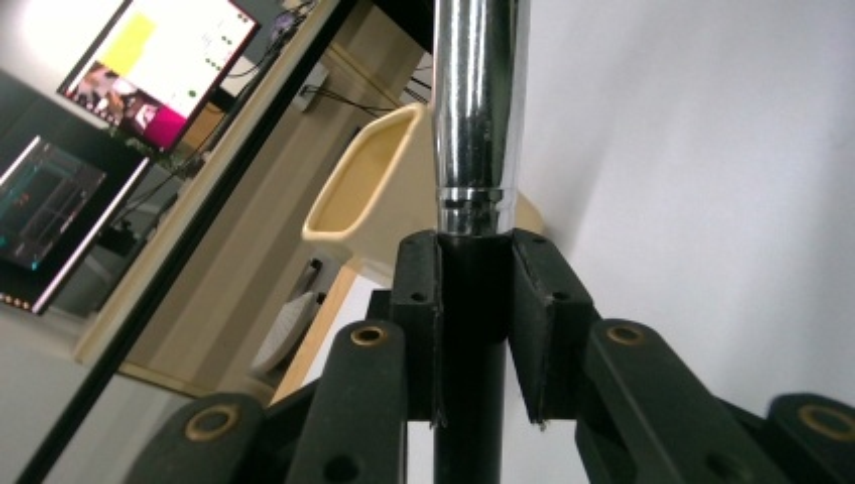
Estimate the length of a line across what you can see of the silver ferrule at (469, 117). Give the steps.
Real span ≈ 1.8 cm
Endpoints: (434, 117), (521, 117)
Span in the image = 521 − 434 = 87 px
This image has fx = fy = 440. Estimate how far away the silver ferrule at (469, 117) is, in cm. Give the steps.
Distance = focal length × real span / span in the image = 440 × 1.8 / 87 = 9.1 cm
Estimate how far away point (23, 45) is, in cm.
233.1
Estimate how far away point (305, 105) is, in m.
1.450
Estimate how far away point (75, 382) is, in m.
1.080
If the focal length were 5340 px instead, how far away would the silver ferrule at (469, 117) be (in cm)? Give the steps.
Distance = focal length × real span / span in the image = 5340 × 1.8 / 87 = 110.5 cm
